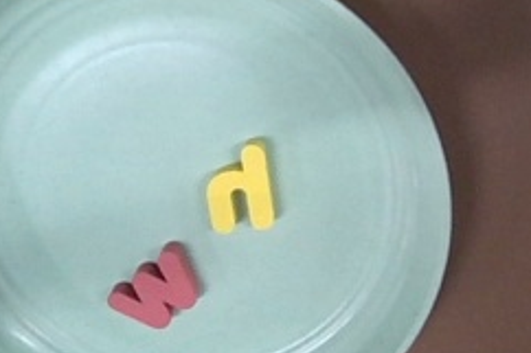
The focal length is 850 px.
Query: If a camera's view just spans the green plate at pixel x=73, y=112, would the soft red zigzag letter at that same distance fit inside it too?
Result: yes
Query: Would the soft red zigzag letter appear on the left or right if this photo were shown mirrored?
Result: right
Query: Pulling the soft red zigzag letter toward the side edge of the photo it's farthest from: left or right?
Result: right
